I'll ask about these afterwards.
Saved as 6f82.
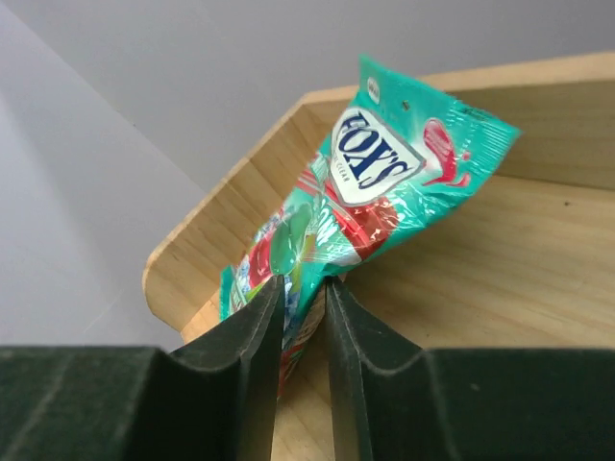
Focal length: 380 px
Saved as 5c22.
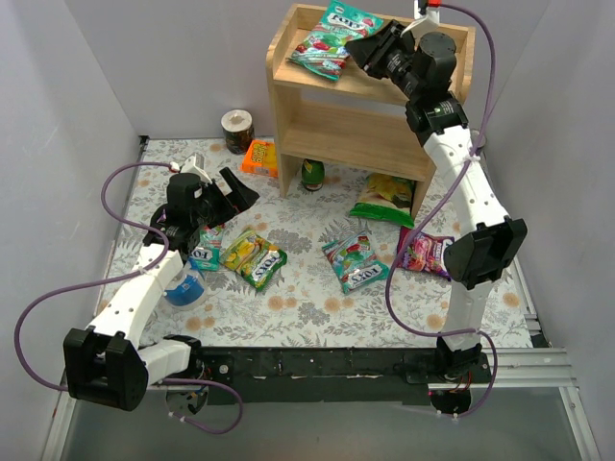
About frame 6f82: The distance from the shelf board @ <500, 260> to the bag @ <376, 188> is 2.6 in.
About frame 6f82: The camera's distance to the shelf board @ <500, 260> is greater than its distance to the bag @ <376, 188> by 1.0 in.
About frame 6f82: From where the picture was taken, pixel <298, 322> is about 5.1 in away.
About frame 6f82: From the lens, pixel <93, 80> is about 26.3 in away.
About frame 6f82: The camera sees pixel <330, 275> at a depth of 4.9 in.
